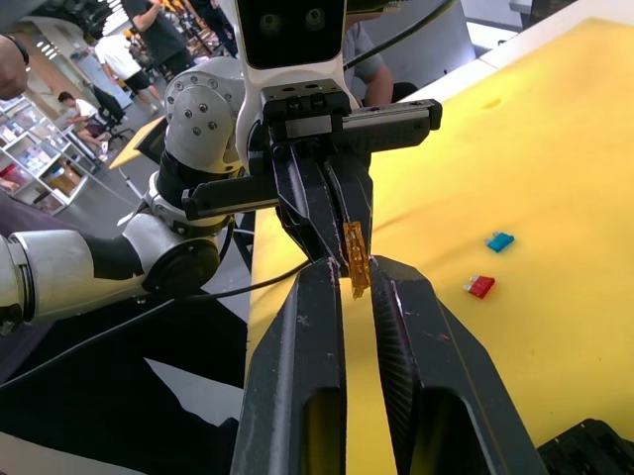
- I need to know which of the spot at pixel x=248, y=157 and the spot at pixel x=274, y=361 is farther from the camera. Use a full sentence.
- Looking at the spot at pixel x=248, y=157 and the spot at pixel x=274, y=361, the one further back is the spot at pixel x=248, y=157.
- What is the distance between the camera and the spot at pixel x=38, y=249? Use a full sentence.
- The spot at pixel x=38, y=249 is at a depth of 269 mm.
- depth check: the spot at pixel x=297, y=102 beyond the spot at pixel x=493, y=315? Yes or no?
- No.
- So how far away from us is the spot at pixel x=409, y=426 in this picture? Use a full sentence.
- The picture puts the spot at pixel x=409, y=426 at a depth of 62 mm.
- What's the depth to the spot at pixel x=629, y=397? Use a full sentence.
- Measured from the camera, the spot at pixel x=629, y=397 is 202 mm away.
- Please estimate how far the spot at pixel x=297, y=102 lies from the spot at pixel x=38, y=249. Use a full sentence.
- Measured in 3D, the distance from the spot at pixel x=297, y=102 to the spot at pixel x=38, y=249 is 229 mm.
